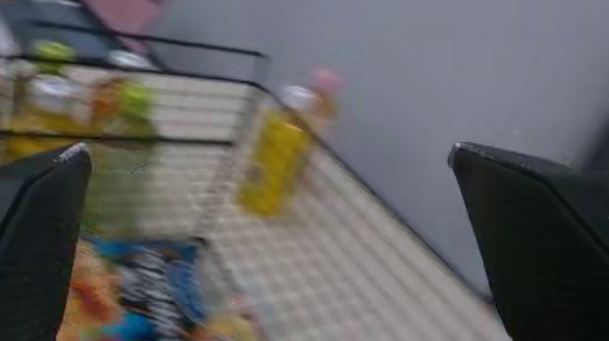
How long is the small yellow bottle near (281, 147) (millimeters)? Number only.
154
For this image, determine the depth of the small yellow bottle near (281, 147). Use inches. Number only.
23.4
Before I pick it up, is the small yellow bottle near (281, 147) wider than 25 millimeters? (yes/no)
Yes
